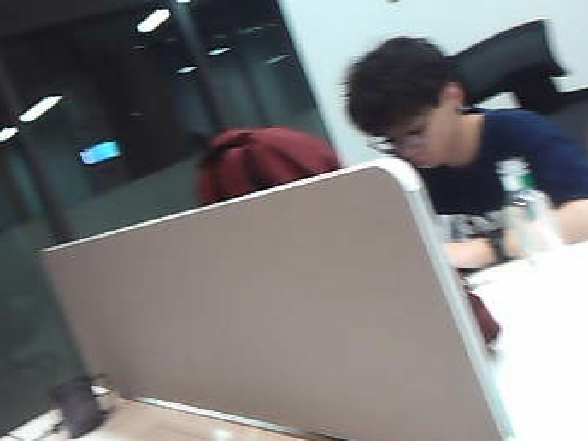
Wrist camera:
The picture puts pixel (118,190) at a depth of 389 centimetres.
Pixel (310,310) sits deeper in the scene than pixel (440,361), by 15 centimetres.
Pixel (313,197) is at a depth of 81 centimetres.
Looking at pixel (276,286) and pixel (29,373), what sits nearer the lens is pixel (276,286).
